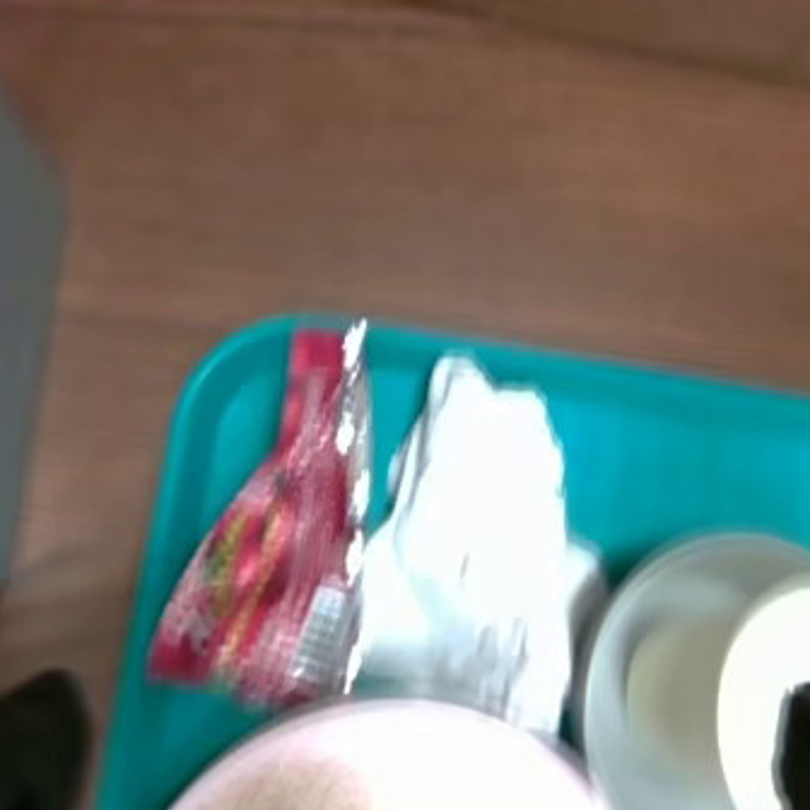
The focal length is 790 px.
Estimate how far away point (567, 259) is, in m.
0.339
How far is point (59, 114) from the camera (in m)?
0.313
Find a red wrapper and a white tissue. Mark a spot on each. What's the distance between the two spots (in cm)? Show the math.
Red wrapper: at (278, 517), depth ~ 27.8 cm
White tissue: at (459, 543), depth ~ 27.7 cm
Gap in the image plane ~ 6.5 cm
Depth gap = 27.8 - 27.7 = 0.1 cm
Straight-line distance = sqrt(gap in the image plane**2 + depth gap**2) = sqrt(6.5**2 + 0.1**2) = 6.5 cm
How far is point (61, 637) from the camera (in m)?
0.274
